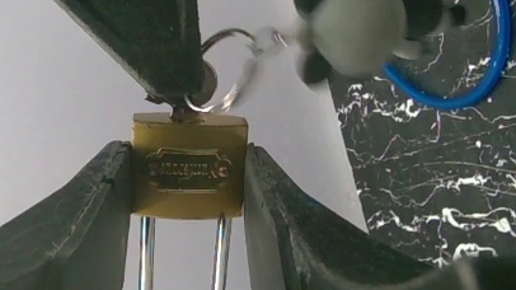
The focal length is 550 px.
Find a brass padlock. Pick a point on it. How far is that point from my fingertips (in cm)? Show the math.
Where the fingertips would meet: pixel (185, 153), depth: about 14.9 cm
Brass padlock: pixel (187, 155), depth: about 13.8 cm
Forward = object depth - fingertip depth = 13.8 - 14.9 = -1.1 cm
Right of the fingertips: about 0.1 cm
Down from the fingertips: about -0.1 cm
Straight-line distance = sqrt(forward^2 + right^2 + down^2) = sqrt((-1.1)^2 + 0.1^2 + (-0.1)^2) = 1.1 cm
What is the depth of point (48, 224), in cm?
8.9
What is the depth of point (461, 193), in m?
0.574
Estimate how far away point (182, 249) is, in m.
0.725
